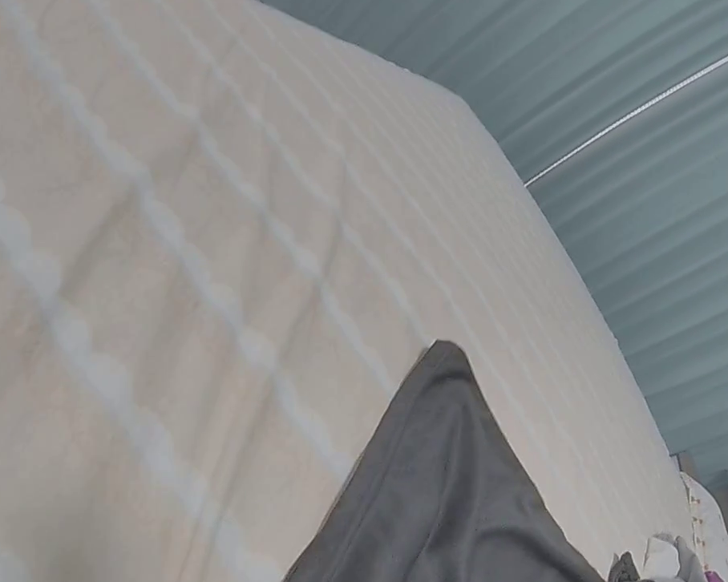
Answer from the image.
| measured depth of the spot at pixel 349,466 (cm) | 21.0 |
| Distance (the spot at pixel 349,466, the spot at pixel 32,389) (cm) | 15.6 |
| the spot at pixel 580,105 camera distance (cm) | 136.5 |
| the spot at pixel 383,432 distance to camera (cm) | 23.9 |
